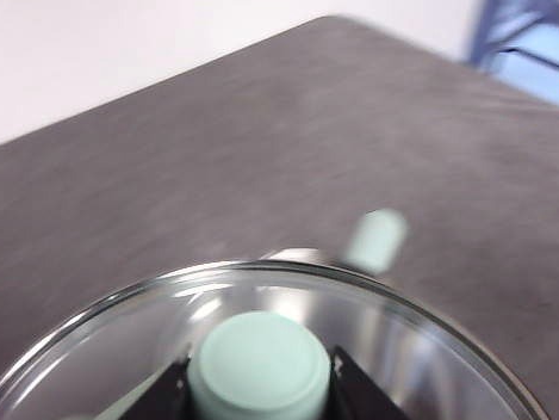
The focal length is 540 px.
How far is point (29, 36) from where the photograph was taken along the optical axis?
58.1 cm

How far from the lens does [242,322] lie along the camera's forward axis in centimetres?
11.7

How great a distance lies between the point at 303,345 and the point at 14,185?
0.534m

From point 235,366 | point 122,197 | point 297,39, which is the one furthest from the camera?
point 297,39

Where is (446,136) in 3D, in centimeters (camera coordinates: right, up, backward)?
(21.6, 9.4, -71.8)

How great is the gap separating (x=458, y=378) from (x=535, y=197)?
1.773 feet

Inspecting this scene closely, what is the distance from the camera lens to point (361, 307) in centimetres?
18.0

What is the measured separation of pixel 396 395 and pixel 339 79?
2.254 ft

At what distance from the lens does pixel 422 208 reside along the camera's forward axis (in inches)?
23.89

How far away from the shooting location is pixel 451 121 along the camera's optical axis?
29.53 inches

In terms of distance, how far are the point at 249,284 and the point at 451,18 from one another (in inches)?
53.64

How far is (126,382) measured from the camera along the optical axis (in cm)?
16.3

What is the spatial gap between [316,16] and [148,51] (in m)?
0.359

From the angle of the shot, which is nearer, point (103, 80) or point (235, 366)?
point (235, 366)

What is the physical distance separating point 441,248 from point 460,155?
0.584ft

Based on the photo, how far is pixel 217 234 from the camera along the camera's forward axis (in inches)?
21.33

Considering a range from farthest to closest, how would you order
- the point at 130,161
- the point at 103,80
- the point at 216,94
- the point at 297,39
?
the point at 297,39, the point at 216,94, the point at 103,80, the point at 130,161

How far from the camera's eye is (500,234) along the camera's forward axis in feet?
1.924

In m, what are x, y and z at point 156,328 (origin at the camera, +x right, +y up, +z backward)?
(-0.040, -0.038, -0.172)

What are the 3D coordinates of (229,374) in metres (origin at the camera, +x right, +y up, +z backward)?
(-0.010, -0.032, -0.104)

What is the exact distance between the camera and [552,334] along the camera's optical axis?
19.35 inches

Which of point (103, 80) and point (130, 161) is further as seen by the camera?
point (103, 80)

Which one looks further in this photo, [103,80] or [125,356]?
[103,80]
